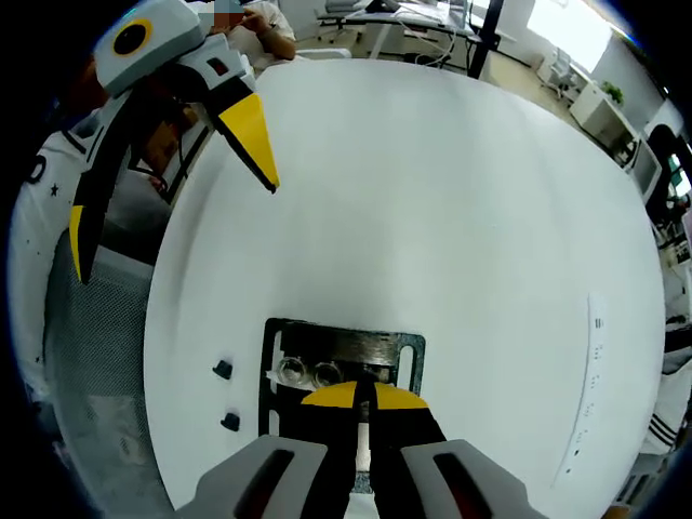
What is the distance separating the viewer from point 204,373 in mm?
183

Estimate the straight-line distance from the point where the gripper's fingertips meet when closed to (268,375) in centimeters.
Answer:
7.1

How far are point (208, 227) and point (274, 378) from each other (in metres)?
0.188

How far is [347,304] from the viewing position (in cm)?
19.9

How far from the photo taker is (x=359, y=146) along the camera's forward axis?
245mm

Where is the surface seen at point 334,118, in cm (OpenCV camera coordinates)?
(-2.9, -21.0, 26.1)

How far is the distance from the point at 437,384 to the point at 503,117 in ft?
1.396

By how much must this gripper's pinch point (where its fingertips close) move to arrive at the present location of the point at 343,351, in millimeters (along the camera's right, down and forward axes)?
(-12, -9, 20)

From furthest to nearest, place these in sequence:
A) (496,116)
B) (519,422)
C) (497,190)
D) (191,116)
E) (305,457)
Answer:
(191,116), (496,116), (497,190), (519,422), (305,457)

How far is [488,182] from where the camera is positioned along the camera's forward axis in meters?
0.231

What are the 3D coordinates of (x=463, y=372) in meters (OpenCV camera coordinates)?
(0.098, 0.091, 0.180)

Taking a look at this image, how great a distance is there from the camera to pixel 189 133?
1102mm

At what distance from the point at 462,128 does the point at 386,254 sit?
9.16 inches

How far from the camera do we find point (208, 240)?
21.9 centimetres

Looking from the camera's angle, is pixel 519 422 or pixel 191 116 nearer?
pixel 519 422

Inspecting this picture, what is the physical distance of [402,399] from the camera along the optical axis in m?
0.085

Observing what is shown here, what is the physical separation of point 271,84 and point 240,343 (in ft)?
1.418

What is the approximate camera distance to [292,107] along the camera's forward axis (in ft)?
0.894

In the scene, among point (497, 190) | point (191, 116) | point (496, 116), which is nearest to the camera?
point (497, 190)

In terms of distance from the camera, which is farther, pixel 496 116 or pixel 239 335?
pixel 496 116

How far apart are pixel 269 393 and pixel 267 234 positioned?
0.153 meters

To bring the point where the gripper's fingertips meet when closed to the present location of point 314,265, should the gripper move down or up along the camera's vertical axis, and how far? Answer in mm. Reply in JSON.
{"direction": "up", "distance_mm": 68}

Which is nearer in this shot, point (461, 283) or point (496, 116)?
point (461, 283)

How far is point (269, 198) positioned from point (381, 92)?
248 millimetres

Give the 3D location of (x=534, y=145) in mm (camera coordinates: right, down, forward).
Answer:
(304, -216, 255)

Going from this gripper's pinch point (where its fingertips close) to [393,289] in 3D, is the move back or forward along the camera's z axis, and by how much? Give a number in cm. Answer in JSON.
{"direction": "forward", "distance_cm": 7.6}

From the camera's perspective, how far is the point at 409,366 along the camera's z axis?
183mm
